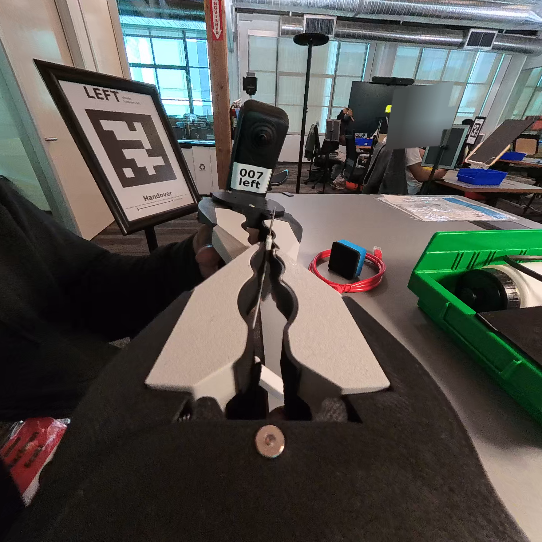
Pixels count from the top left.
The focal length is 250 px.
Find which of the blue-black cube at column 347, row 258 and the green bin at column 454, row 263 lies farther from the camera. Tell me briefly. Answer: the blue-black cube
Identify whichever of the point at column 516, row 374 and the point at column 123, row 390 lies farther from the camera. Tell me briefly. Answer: the point at column 516, row 374
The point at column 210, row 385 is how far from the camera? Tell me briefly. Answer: Close to 0.065 meters.
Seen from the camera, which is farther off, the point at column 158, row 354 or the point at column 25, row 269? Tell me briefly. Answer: The point at column 25, row 269 is the more distant one.
